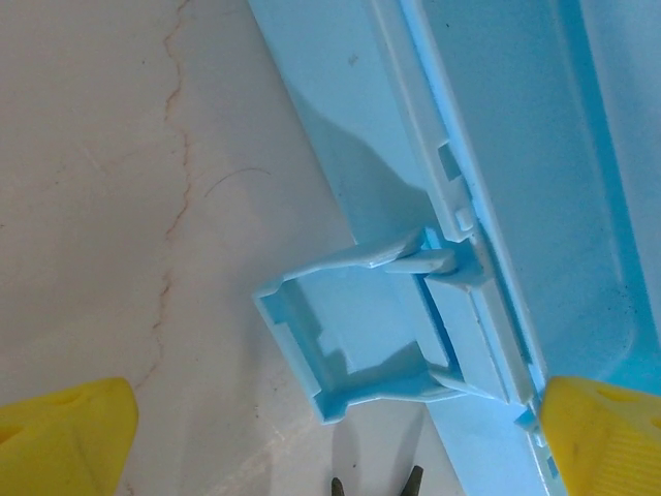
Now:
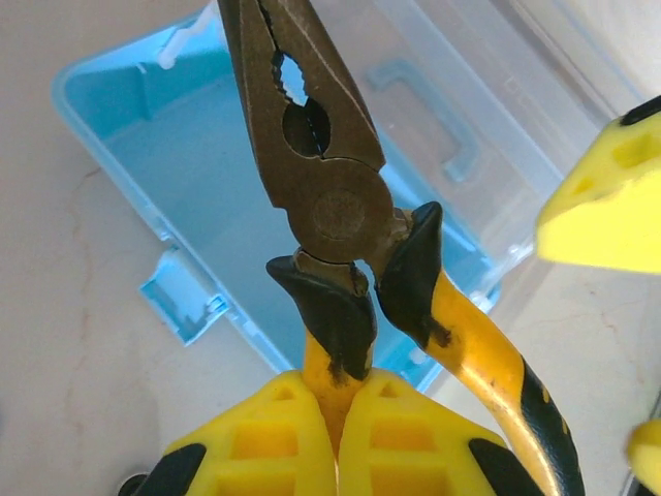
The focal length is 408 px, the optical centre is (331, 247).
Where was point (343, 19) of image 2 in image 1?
out of view
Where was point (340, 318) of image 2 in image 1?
moved
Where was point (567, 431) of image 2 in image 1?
moved
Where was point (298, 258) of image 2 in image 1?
moved
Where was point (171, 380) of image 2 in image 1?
[292, 423]
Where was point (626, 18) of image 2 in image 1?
out of view
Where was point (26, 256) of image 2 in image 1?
[60, 133]
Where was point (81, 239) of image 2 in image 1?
[178, 123]
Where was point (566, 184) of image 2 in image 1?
moved
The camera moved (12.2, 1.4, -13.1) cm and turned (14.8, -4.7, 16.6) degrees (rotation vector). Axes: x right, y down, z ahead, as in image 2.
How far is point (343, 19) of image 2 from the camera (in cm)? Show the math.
Match in image 1: out of view, so can't triangulate
Estimated depth ≈ 38.3 cm
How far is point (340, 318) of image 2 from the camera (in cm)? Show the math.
Match in image 1: it moved, so can't triangulate
Estimated depth ≈ 7.8 cm
